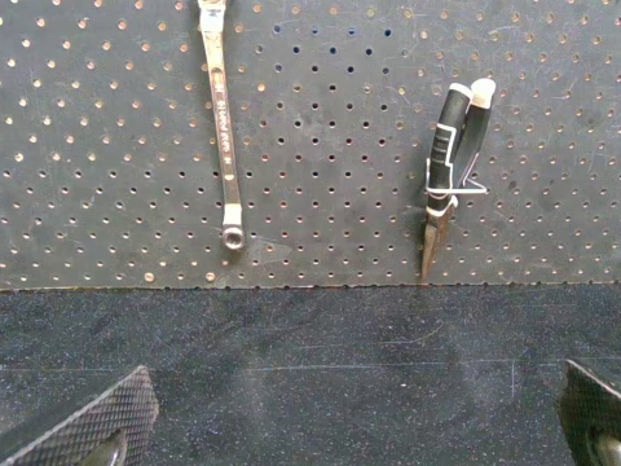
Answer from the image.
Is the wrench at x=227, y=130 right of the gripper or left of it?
left
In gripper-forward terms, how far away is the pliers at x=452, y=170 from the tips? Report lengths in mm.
243 millimeters
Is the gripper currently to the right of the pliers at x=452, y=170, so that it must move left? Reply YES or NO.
NO
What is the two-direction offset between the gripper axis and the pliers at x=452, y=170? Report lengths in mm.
right: 66 millimeters, down: 25 millimeters
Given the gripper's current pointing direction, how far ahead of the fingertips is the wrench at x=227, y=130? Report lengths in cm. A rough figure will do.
23 centimeters
